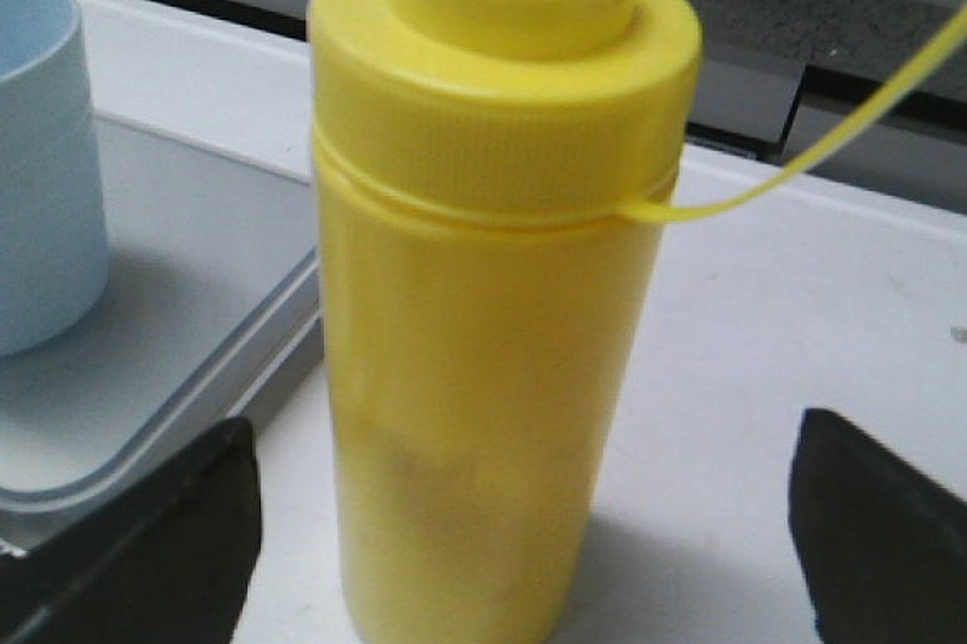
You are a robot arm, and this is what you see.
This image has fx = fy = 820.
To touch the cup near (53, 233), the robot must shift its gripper 4.8 inches left, 0.1 inches up and 3.8 inches forward.
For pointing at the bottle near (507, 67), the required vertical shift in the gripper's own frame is up.
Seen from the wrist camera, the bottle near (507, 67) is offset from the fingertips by 0.2 inches left.
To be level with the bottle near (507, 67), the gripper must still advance 0.4 inches.
